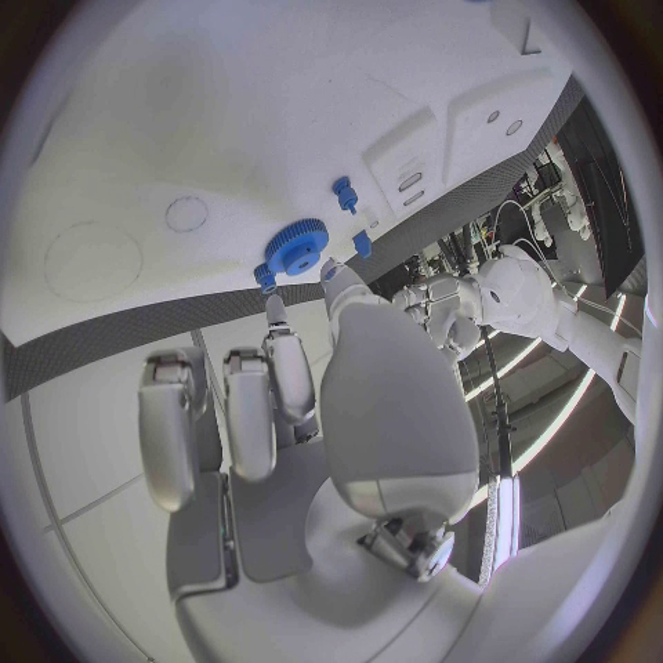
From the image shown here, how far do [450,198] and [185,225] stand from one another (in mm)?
345

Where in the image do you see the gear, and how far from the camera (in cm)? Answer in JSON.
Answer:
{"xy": [297, 247], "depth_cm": 15.5}

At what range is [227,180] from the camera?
0.076 metres

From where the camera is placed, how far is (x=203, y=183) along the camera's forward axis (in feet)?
0.226

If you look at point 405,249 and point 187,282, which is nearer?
point 187,282

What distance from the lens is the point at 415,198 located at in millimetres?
171

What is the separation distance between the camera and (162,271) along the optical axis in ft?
0.329

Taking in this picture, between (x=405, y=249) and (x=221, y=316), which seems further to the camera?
(x=405, y=249)

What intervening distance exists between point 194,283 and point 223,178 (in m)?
0.097

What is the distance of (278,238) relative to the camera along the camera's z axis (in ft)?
0.478

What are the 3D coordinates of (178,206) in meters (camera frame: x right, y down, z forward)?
(-0.074, -0.051, 0.070)

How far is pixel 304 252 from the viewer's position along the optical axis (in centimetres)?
15.7

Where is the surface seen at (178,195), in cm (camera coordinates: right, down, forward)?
(-7.0, -5.3, 6.5)

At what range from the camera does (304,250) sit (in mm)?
156

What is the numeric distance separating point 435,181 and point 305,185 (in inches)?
5.85

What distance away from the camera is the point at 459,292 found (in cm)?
21.7

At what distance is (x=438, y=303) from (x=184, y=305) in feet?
1.034

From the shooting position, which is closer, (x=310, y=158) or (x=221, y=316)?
(x=310, y=158)
